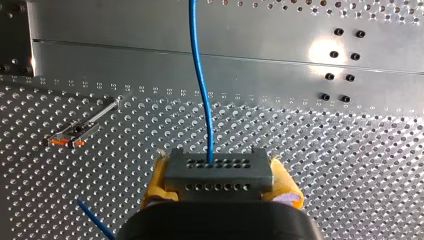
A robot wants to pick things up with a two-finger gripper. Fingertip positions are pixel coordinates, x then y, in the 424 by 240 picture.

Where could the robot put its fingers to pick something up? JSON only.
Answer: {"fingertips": [[71, 108], [78, 155]]}

